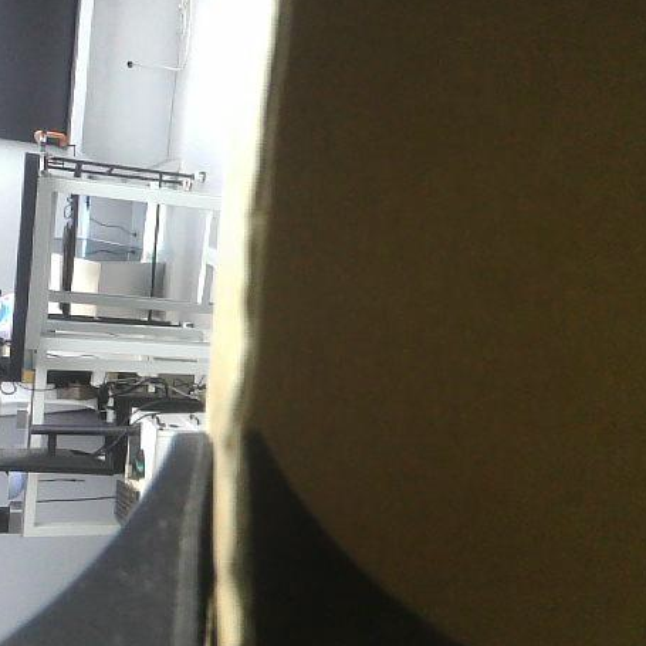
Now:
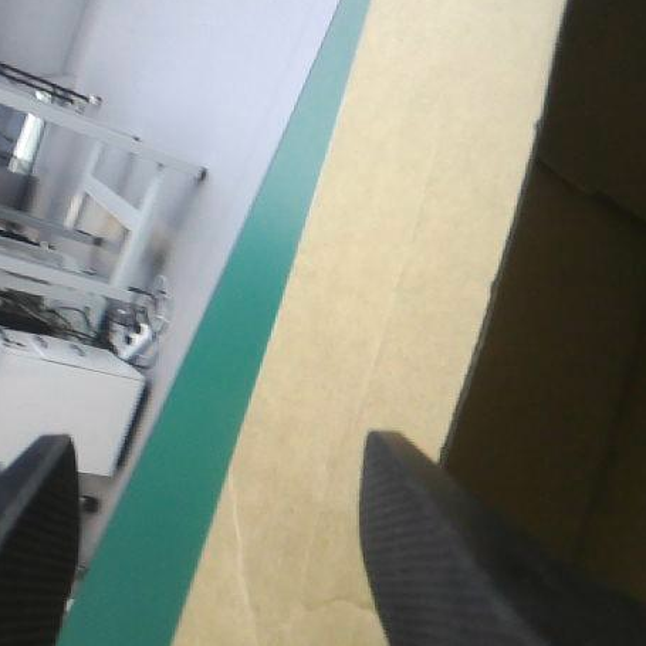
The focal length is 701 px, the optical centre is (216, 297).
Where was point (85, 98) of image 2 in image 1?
[191, 176]
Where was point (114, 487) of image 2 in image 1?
hidden
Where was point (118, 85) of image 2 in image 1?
[218, 154]
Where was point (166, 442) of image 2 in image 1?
hidden
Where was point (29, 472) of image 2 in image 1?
on the gripper
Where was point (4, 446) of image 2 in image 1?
hidden
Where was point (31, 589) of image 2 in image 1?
on the gripper
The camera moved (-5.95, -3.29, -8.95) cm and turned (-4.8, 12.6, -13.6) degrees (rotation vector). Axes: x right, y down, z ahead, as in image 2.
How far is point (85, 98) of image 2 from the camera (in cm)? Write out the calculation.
In image 1: (191, 176)
Lens distortion: small
With the camera's turn undone = (191, 176) rotated by (4.8, -12.6, 13.6) degrees = (71, 89)
Disparity in x = 71 − 85 = -14 px
Pixels from centre = 71 − 216 = -145 px
Depth = (focal length × move right − pixels from centre × move ahead) / disparity = (701 × (-5.95) − (-145) × (-8.95)) / (-14) = (-4170.95 − 1297.75) / (-14) = -5468.7 / (-14) = 390.6 cm
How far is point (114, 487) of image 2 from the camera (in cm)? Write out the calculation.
In image 1: hidden, so can't triangulate
Estimated depth ≈ 255.3 cm
